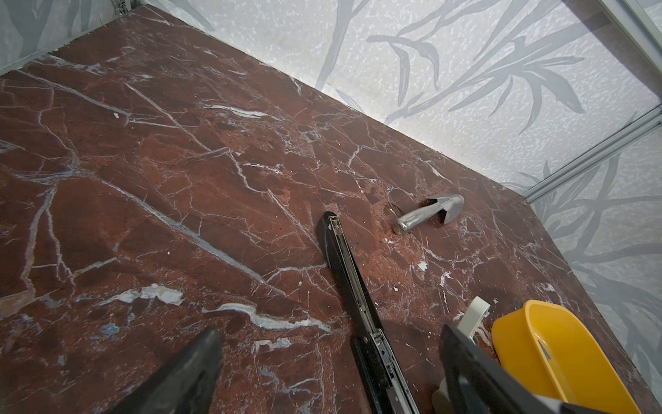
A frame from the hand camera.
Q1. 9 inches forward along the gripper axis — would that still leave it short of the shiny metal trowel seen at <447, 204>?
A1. yes

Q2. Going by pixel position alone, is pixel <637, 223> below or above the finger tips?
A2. above

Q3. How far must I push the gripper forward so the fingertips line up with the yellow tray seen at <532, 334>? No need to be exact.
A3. roughly 5 inches

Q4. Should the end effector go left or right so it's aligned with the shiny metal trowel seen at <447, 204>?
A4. right

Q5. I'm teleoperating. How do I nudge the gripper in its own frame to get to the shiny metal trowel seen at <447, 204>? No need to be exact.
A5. 9 inches to the right, 5 inches down and 14 inches forward

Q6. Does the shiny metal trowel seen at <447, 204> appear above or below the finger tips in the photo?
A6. above

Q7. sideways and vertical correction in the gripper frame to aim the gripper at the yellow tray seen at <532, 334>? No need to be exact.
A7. 10 inches to the right and 7 inches down

